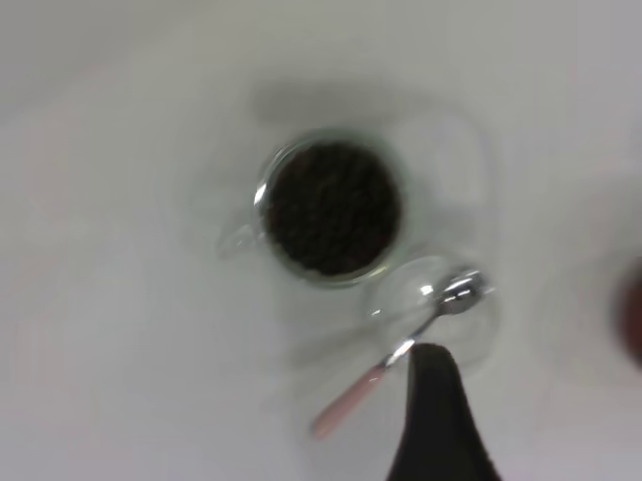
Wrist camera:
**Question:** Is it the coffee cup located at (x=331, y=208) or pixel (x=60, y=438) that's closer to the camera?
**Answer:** Looks like the coffee cup located at (x=331, y=208).

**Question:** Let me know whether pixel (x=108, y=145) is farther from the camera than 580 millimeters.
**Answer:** no

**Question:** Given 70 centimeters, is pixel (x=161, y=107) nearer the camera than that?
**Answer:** yes

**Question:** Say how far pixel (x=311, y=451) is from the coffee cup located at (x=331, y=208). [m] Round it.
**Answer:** Close to 0.19 meters.

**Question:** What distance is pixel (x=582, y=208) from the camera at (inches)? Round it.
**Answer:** Depth: 16 inches.

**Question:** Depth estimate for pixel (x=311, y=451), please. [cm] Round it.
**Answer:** Looks like 44 centimeters.

